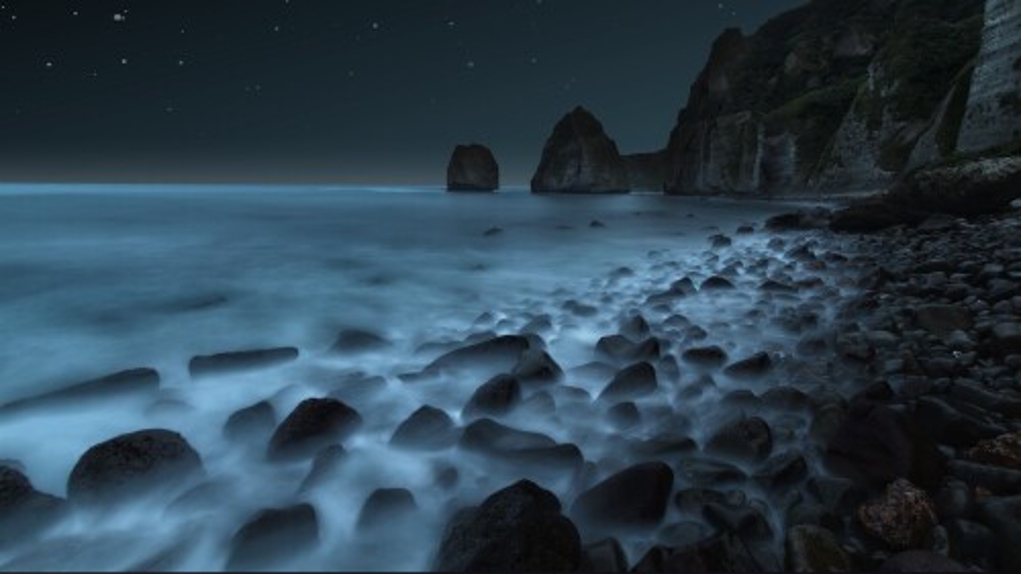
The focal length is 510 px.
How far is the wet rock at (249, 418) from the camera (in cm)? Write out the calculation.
Endpoints: (223, 433), (275, 412)
Physical size: about 35.9 cm
Apparent size = sqrt((275 - 223)^2 + (433 - 412)^2) = 56 px
Depth = focal length * physical size / apparent size = 510 * 35.9 / 56 = 326.9 cm
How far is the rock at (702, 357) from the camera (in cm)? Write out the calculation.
Endpoints: (683, 359), (726, 355)
Physical size: about 35.6 cm
Apparent size = sqrt((726 - 683)^2 + (359 - 355)^2) = 43 px
Depth = focal length * physical size / apparent size = 510 * 35.6 / 43 = 422.2 cm
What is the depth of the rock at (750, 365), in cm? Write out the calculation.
Endpoints: (725, 374), (770, 357)
Physical size: about 36.3 cm
Apparent size = sqrt((770 - 725)^2 + (374 - 357)^2) = 48 px
Depth = focal length * physical size / apparent size = 510 * 36.3 / 48 = 385.7 cm
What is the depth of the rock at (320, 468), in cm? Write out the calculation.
Endpoints: (343, 446), (298, 490)
Physical size: about 34.1 cm
Apparent size = sqrt((343 - 298)^2 + (490 - 446)^2) = 63 px
Depth = focal length * physical size / apparent size = 510 * 34.1 / 63 = 276.0 cm
